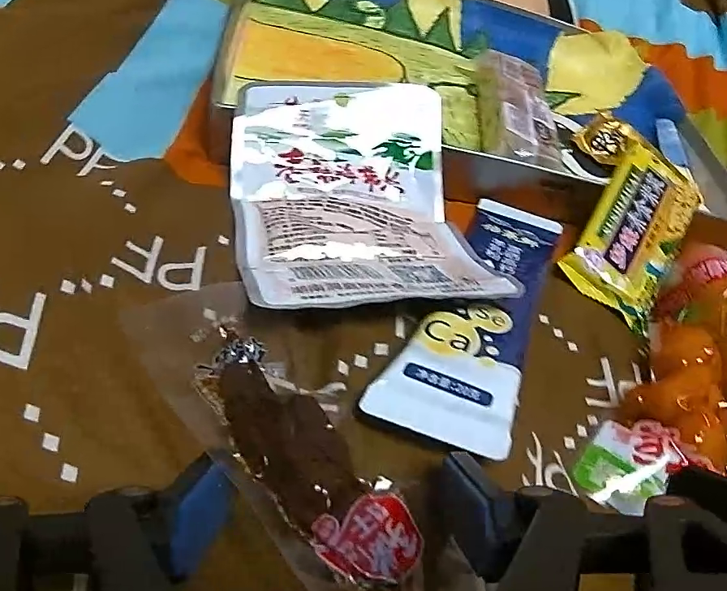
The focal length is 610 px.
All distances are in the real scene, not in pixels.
If I drew a straight line from point 83,73 to point 243,4, how long would it be?
Answer:
0.160 meters
Does the camera see point 230,349 at a greater distance than point 326,33?
Answer:
Nope
Point 243,4: less than 0.59 meters from camera?
Answer:
Yep
